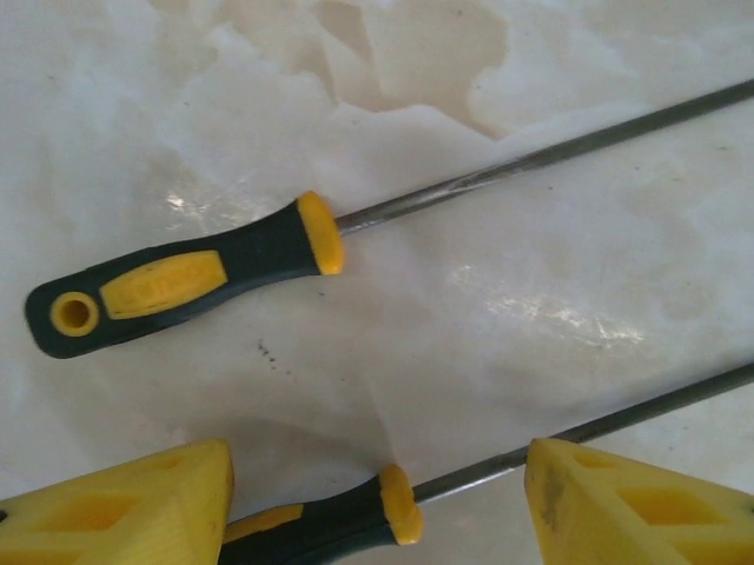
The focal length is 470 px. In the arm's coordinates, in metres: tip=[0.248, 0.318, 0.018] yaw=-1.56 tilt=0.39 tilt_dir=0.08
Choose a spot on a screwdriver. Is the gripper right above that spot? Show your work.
Screwdriver: pixel (130, 297)
Where the gripper would land: (381, 445)
Gap right in the image ≈ -0.046 m
Gap up in the image ≈ 0.033 m
Image right, in the arm's axes = (cos(yaw), sin(yaw)) = (cos(-1.56), sin(-1.56)) = (0.011, -1.000)
Image up, in the arm's axes = (-sin(yaw), cos(yaw)) = (1.000, 0.011)
Move = gap right · image right + gap up · image up = -0.046 · (0.011, -1.000) + 0.033 · (1.000, 0.011) = (0.032, 0.046) m
Target = tip + move = (0.248, 0.318) + (0.032, 0.046) = (0.280, 0.364) m
Distance to move = √(0.032² + 0.046²) = 0.056 m
Lined up (within 0.02 m)? 0.056 ≥ 0.02, so no
